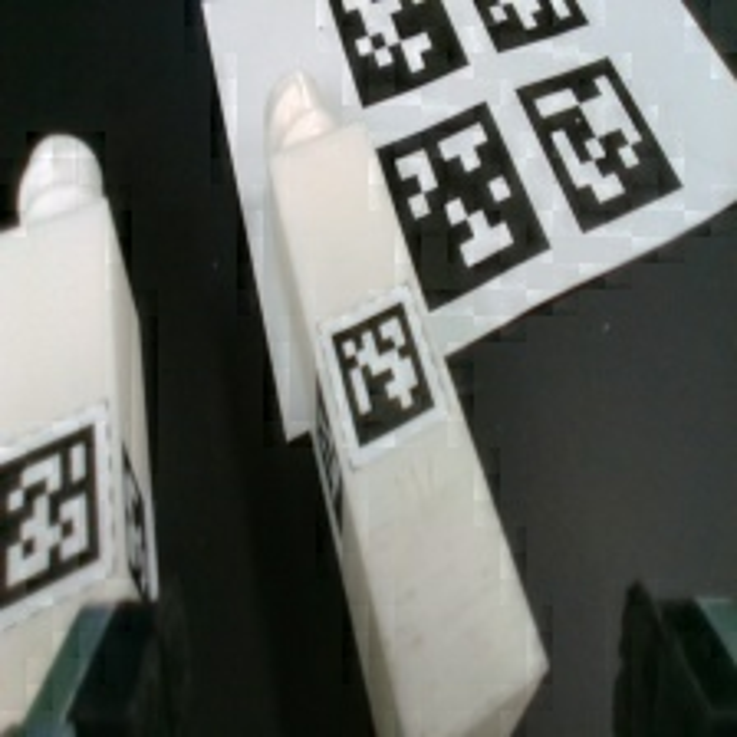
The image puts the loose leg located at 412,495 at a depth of 116mm.
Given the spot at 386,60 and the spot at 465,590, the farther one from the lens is the spot at 386,60.
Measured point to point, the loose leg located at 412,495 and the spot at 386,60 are 134mm apart.
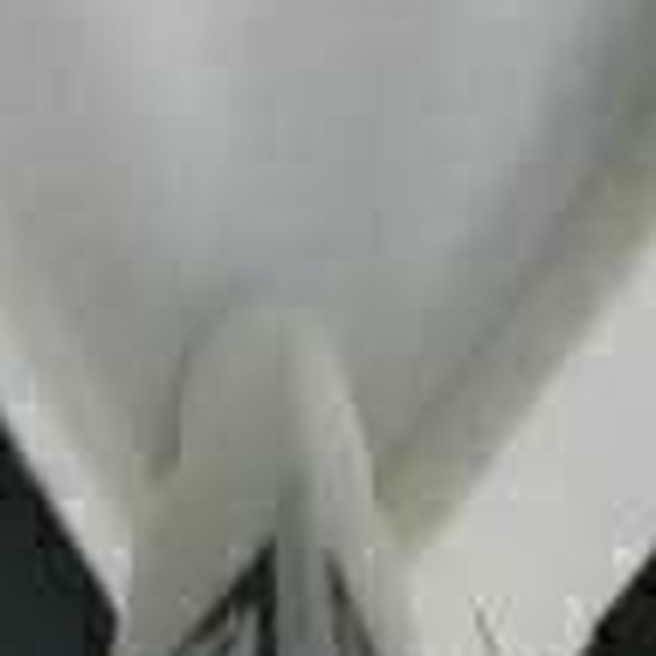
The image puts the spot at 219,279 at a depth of 175mm.
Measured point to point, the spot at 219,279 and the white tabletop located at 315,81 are 27mm apart.
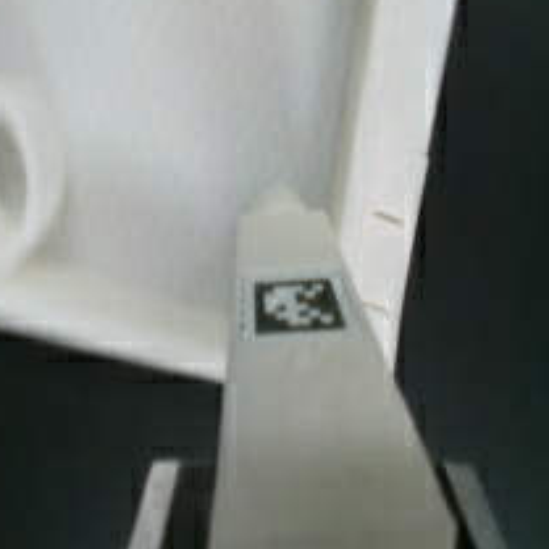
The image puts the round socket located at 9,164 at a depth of 163mm.
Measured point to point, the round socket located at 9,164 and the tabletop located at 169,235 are 62mm apart.
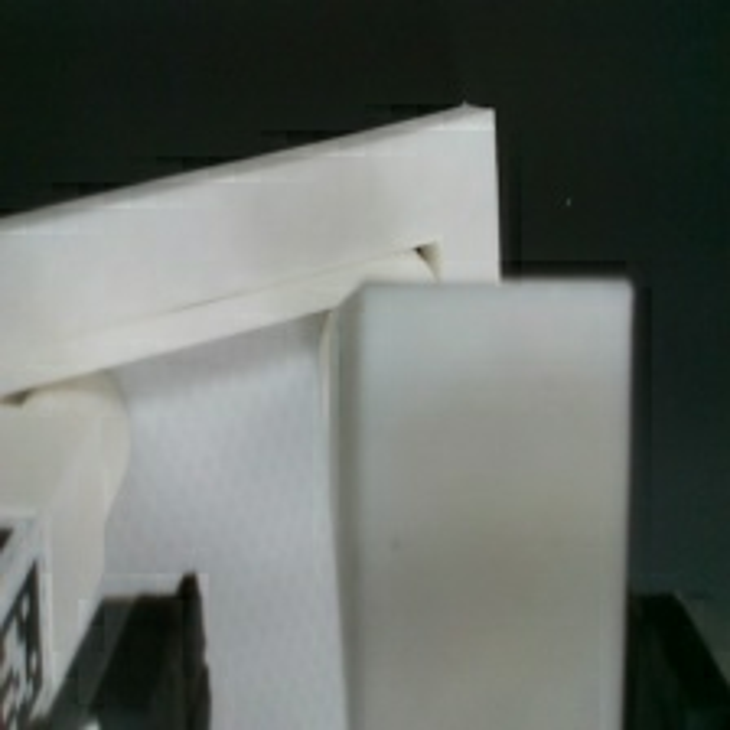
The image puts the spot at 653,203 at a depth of 211mm.
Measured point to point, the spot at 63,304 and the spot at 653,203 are 217mm apart.
